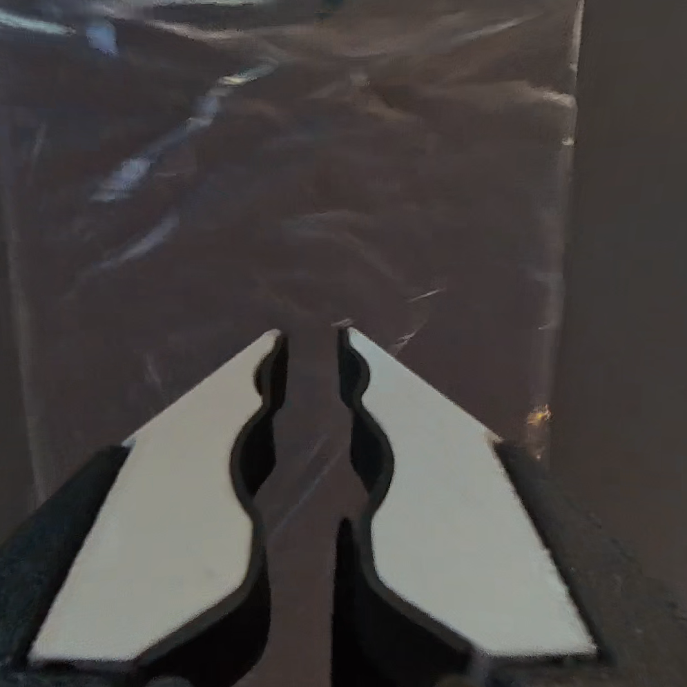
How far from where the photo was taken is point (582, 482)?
8.12 inches

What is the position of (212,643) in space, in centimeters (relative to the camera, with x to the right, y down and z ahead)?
(-1.6, 3.7, 6.5)

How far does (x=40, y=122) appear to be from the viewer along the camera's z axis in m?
0.166

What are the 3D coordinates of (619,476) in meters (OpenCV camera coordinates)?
(0.102, 0.051, 0.208)

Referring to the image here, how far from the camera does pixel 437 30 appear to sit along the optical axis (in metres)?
0.180

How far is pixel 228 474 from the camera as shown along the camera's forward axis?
0.086m

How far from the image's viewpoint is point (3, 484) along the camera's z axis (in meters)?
0.175

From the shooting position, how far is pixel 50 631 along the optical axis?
61 mm

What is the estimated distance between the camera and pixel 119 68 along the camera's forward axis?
0.550 feet

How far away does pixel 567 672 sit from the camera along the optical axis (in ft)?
0.196

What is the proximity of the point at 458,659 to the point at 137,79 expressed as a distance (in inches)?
6.80

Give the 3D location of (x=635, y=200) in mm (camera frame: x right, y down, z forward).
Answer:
(97, -46, 196)

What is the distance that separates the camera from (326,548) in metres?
0.194
